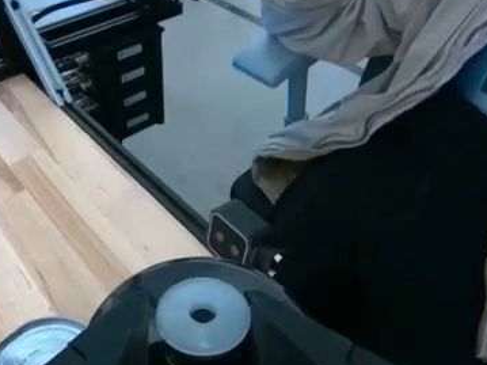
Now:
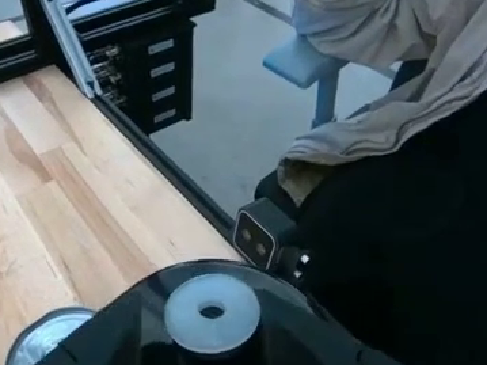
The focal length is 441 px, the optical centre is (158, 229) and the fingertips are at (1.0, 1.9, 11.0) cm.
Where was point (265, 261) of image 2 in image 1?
[239, 261]
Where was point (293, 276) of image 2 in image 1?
[268, 275]
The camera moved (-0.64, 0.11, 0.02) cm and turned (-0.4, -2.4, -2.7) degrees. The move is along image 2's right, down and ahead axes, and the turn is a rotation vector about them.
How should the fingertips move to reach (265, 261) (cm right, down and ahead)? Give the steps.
Same point in image 1: (239, 261)
Lens distortion: small
Corrected for the turn = (239, 261) rotated by (0.4, 2.4, 2.7) degrees = (257, 262)
Disparity in x = 257 − 265 = -8 px, too small to triangulate
Depth ≈ 34.9 cm
Right of the camera = (x − centre x) × depth / focal length = (265 − 158) × 34.9 / 441 = 8.5 cm
Down from the camera = (y − centre y) × depth / focal length = (261 − 229) × 34.9 / 441 = 2.5 cm
Offset = (right, down, depth) − fingertips = (8.5, 2.5, 34.9) − (1.0, 1.9, 11.0) = (7.5, 0.6, 23.9) cm
Is that point where the fingertips would close? no
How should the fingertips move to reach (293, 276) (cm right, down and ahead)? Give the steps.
Same point in image 1: (268, 275)
Lens distortion: small
Corrected for the turn = (268, 275) rotated by (0.4, 2.4, 2.7) degrees = (285, 278)
Disparity in x = 285 − 293 = -8 px, too small to triangulate
Depth ≈ 34.5 cm
Right of the camera = (x − centre x) × depth / focal length = (293 − 158) × 34.5 / 441 = 10.6 cm
Down from the camera = (y − centre y) × depth / focal length = (276 − 229) × 34.5 / 441 = 3.7 cm
Offset = (right, down, depth) − fingertips = (10.6, 3.7, 34.5) − (1.0, 1.9, 11.0) = (9.6, 1.8, 23.5) cm
Is that point where the fingertips would close? no
